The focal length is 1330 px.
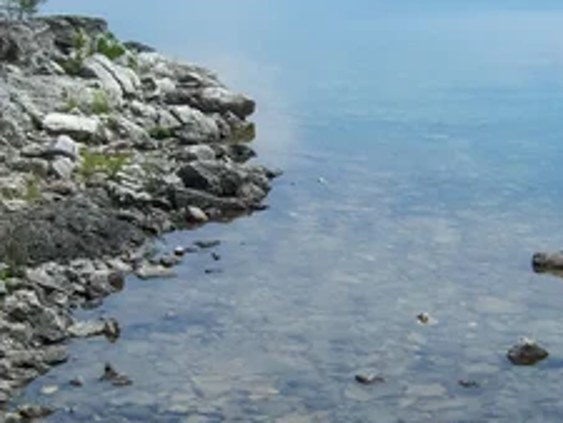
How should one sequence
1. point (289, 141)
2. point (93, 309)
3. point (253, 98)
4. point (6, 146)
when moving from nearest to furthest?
point (93, 309), point (6, 146), point (289, 141), point (253, 98)

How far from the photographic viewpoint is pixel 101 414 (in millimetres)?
12566

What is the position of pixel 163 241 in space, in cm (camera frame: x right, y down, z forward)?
(-162, 41, 1858)

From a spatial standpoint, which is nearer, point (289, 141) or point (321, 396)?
point (321, 396)

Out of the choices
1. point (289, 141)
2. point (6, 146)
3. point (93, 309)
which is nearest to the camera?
point (93, 309)

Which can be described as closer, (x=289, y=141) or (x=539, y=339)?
(x=539, y=339)

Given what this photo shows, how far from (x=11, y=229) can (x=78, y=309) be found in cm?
195

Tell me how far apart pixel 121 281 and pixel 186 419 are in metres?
4.36

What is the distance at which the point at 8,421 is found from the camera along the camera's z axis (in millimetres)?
12239

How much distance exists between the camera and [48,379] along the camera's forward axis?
13418 millimetres

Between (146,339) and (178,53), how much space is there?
26703 millimetres

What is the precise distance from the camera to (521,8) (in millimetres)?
60269

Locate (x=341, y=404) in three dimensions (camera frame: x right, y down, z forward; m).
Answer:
(0.58, 1.84, 12.76)

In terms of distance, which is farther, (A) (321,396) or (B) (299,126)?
(B) (299,126)

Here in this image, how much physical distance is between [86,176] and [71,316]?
19.4 feet

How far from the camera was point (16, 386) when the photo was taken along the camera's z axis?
43.0ft

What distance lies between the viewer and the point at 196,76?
30847mm

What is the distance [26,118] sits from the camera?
22.7 metres

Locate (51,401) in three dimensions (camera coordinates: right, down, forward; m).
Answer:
(-2.17, 1.79, 12.84)

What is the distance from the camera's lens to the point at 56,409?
12659 millimetres

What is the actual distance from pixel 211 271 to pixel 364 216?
378 centimetres

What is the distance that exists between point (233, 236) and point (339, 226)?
1.64 m

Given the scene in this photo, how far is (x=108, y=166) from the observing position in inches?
851
